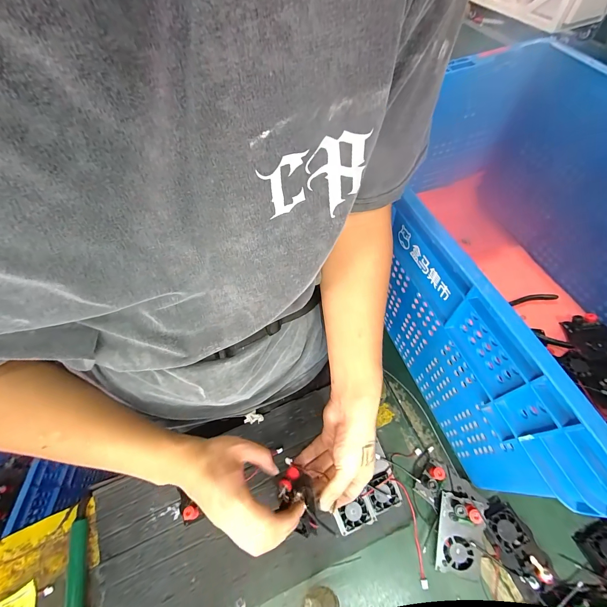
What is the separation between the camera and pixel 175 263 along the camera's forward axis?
0.740 ft

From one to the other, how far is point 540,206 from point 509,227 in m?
0.07

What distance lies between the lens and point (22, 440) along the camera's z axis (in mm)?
268

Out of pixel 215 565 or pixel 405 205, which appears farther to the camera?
pixel 215 565

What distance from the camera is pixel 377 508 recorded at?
43.3 centimetres

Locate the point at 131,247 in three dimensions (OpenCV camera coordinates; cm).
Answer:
(-11.6, -3.8, 20.3)

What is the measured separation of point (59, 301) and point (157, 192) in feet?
0.36

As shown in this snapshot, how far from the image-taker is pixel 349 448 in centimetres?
34.1

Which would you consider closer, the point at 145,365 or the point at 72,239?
the point at 72,239

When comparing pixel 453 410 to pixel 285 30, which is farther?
pixel 453 410

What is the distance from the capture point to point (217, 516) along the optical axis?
31.8 cm

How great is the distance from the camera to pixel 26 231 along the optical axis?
15.8cm

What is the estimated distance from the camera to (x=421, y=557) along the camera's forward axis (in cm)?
40.8

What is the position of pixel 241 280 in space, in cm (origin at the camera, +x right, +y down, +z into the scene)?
(-5.5, -2.0, 26.6)

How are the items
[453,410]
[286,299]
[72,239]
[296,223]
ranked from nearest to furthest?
[72,239] < [296,223] < [286,299] < [453,410]

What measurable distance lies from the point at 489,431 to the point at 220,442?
12.21 inches

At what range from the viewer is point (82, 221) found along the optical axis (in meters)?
0.17

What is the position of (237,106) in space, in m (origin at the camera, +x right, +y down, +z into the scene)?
(-0.034, -0.103, 0.158)

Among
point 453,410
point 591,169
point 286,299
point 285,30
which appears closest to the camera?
point 285,30

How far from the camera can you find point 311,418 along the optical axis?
0.51m

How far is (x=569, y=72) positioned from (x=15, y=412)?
863 mm

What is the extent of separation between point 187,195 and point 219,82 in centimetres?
6.3

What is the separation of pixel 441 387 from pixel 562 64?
22.24 inches
